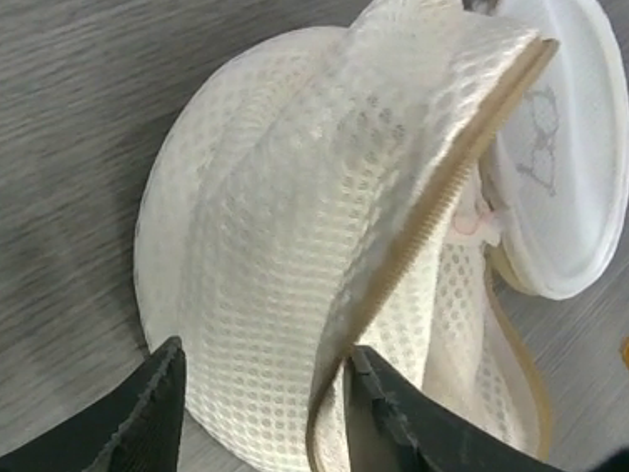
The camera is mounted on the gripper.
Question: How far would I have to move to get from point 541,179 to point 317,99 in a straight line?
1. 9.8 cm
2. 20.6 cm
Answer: 2

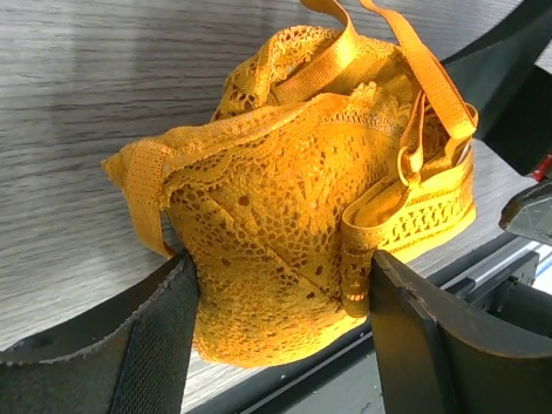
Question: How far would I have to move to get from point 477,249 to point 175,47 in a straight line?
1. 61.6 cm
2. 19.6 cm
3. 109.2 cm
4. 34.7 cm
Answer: 4

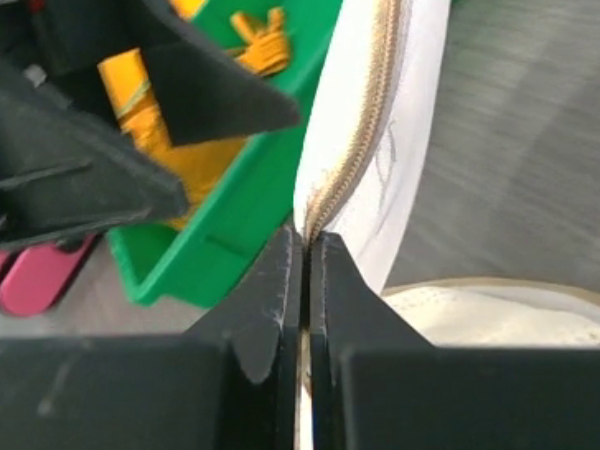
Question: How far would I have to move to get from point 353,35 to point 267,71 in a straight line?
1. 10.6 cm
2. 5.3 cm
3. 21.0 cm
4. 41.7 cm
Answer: 4

